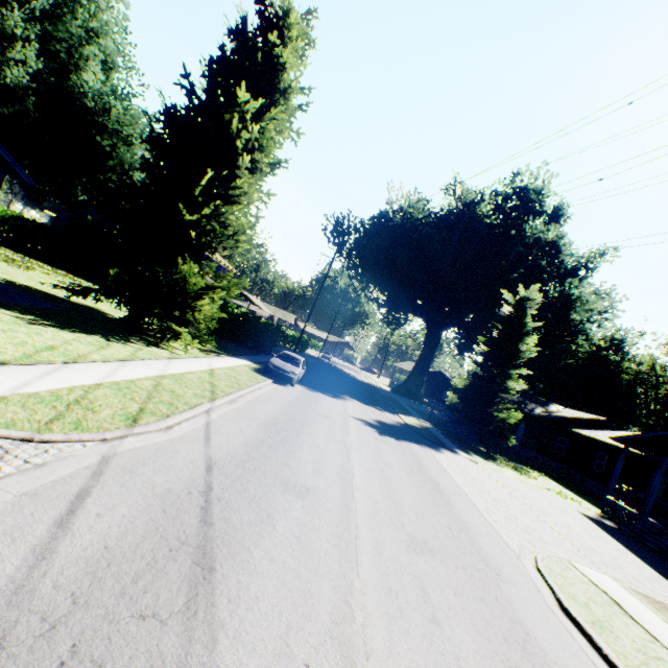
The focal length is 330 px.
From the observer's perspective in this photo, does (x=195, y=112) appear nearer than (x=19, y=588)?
No

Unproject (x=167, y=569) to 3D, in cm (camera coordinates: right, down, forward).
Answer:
(-184, 260, 369)

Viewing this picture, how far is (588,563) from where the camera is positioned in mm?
9867

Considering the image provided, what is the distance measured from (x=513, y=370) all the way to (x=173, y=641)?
27.7 meters

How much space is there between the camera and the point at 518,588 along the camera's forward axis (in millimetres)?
6645

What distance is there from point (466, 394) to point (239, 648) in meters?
26.2

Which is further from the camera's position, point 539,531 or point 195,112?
point 195,112

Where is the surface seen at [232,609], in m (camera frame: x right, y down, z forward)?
(-1.08, 2.91, 3.54)

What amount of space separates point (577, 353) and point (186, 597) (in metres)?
66.7

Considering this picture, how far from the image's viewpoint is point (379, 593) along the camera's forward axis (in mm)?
4754

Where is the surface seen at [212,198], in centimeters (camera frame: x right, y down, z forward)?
(-582, -647, 1600)

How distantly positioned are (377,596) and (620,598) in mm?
7564

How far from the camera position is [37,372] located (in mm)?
7012

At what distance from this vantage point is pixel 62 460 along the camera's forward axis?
472cm

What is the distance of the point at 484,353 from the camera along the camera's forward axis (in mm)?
27719

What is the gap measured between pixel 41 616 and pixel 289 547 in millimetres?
2915

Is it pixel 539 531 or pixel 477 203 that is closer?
pixel 539 531

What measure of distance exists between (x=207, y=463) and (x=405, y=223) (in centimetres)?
5103

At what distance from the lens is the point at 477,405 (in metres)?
25.0

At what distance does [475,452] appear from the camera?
23828mm

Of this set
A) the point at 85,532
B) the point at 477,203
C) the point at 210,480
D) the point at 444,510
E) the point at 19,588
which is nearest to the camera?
the point at 19,588

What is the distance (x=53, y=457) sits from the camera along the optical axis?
4715mm

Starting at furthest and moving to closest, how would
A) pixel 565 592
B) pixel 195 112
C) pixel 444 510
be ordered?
pixel 195 112 → pixel 444 510 → pixel 565 592
